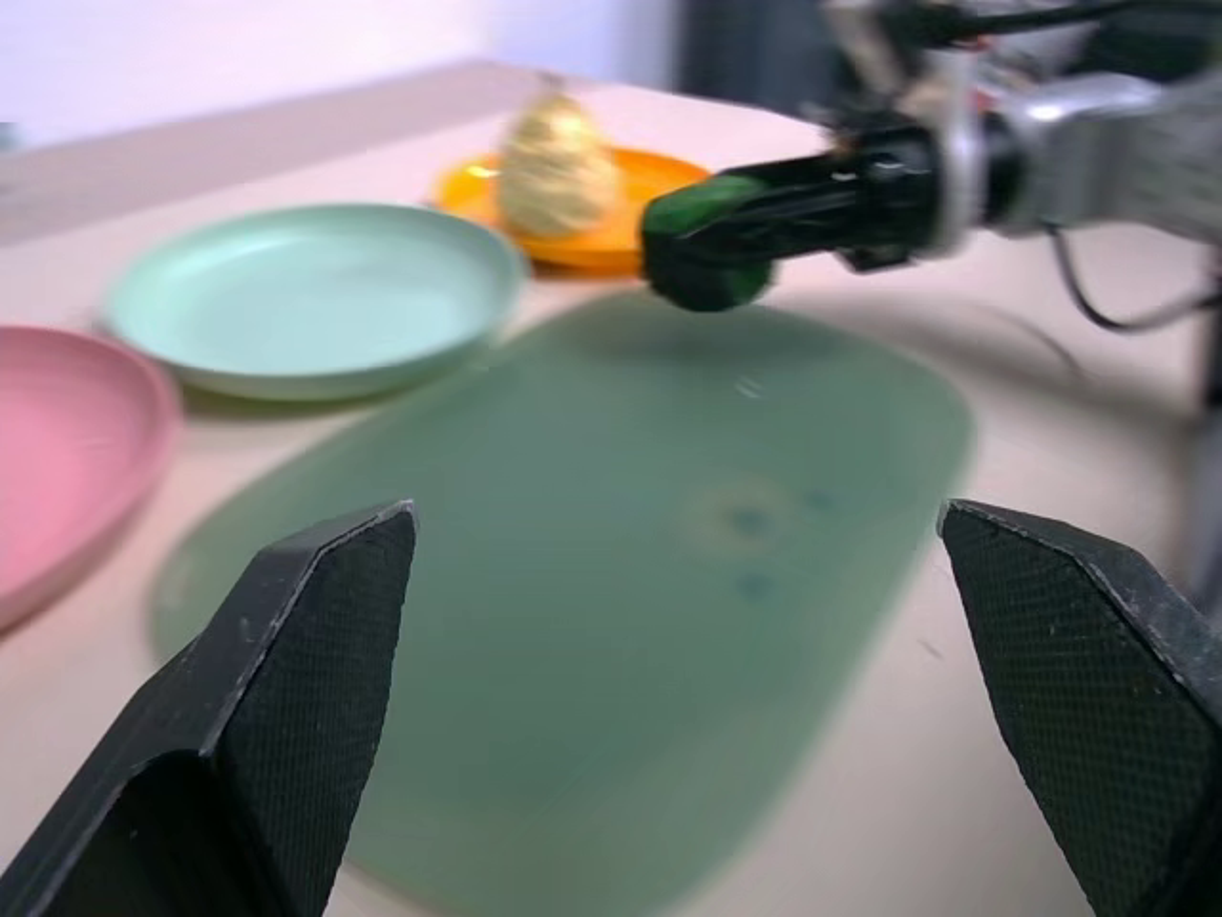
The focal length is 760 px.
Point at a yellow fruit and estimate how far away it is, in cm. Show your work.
Position in the image: (558, 182)
Edges: (506, 220), (596, 129)
Apparent span = sqrt((596 - 506)**2 + (220 - 129)**2) = 128 px
Real span ~ 7.0 cm
Distance = focal length * real span / apparent span = 760 * 7.0 / 128 = 41.6 cm
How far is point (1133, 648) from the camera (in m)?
0.07
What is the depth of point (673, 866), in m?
0.17
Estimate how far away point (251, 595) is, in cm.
7.0
